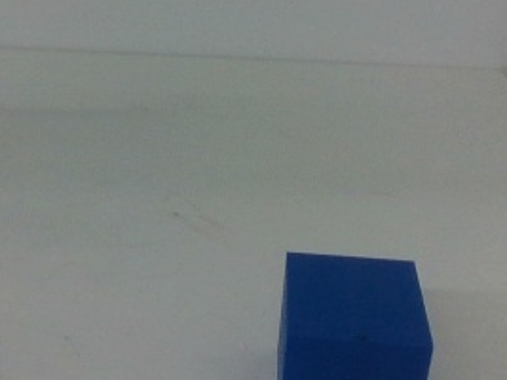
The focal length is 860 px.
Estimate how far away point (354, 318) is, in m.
0.296
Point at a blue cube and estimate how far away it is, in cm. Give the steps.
Location: (354, 348)
Opposite edges: (280, 346), (431, 357)
Apparent span = √((431 − 280)² + (357 − 346)²) = 151 px
Actual span ≈ 5.0 cm
Depth = focal length × actual span ÷ apparent span = 860 × 5.0 ÷ 151 = 28.5 cm
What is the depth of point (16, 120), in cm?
54.1
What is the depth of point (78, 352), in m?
0.352
